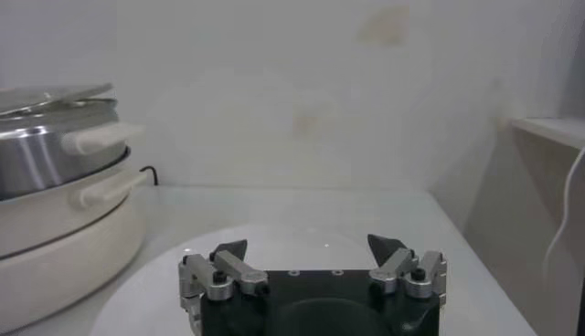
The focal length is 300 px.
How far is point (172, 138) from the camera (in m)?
0.656
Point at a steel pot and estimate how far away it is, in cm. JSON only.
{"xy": [64, 134], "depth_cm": 30.8}
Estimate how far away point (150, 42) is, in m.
0.590
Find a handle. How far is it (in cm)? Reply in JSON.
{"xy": [82, 142], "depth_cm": 30.8}
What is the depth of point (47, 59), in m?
0.640
